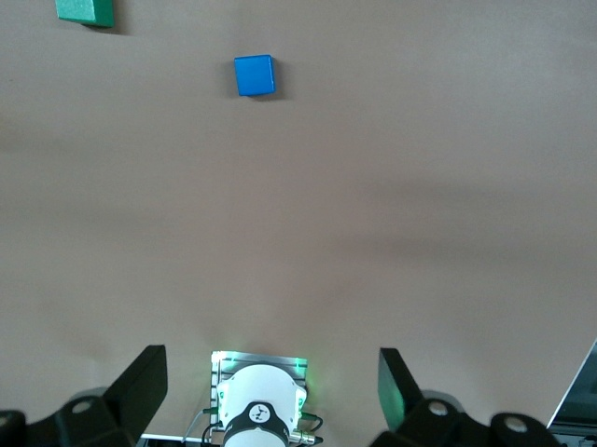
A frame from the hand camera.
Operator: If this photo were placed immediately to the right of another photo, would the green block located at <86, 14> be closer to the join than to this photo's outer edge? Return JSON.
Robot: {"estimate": "yes"}
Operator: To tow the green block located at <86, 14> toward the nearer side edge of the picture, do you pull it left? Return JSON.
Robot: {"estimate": "yes"}
